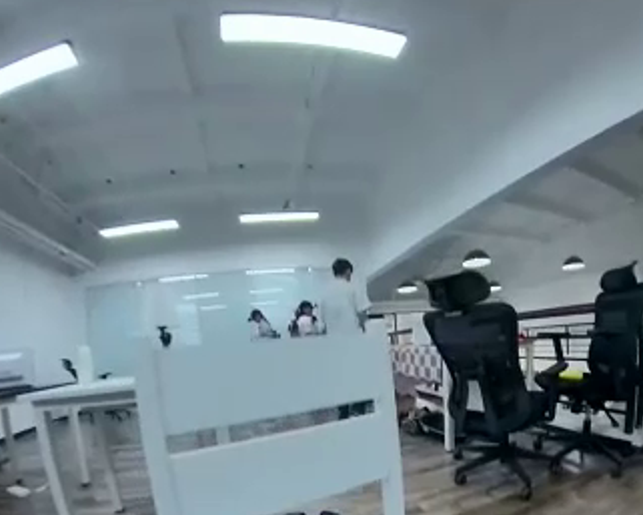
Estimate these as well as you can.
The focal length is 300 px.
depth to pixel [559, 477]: 3.6 ft
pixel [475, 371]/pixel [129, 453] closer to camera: pixel [475, 371]
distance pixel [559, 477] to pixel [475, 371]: 2.8 ft
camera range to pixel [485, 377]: 4.1 ft
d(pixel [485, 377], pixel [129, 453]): 9.7 ft
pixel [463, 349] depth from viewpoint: 4.4 ft
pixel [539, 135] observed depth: 7.6 ft
